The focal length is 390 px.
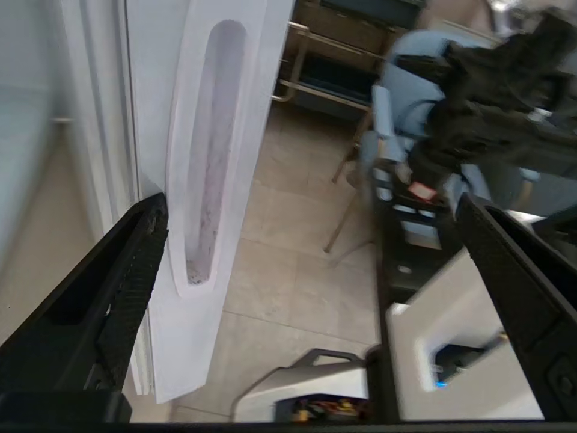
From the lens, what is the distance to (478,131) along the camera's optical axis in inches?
21.33

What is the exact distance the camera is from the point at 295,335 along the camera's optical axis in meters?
1.358

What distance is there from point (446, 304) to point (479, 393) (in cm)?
9.2

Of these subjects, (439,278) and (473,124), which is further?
(473,124)

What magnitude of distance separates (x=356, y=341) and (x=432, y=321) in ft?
3.379

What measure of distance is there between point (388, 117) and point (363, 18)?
69.8 cm

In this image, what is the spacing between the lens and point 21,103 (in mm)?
411

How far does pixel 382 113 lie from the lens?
4.332 ft

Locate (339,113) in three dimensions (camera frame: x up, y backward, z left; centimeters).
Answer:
(52.6, -200.1, -26.1)

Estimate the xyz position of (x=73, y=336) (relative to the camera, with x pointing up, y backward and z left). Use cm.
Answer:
(-2.3, -7.3, 4.1)

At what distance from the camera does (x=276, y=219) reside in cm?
166.7

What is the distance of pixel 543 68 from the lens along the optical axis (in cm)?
47.6

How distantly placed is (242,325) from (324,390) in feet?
1.347

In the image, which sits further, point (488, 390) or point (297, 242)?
point (297, 242)

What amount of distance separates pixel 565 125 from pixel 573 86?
64 mm

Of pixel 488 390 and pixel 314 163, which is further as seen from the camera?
pixel 314 163

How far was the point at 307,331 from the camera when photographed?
138.0cm

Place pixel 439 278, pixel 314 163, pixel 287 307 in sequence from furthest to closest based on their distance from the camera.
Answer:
pixel 314 163 > pixel 287 307 > pixel 439 278

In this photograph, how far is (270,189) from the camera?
1.767m

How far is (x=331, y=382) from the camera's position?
1016 millimetres

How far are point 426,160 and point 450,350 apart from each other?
288 mm

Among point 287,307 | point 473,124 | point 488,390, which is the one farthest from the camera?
point 287,307

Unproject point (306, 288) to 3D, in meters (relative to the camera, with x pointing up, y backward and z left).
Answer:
(-0.272, -1.490, -0.070)
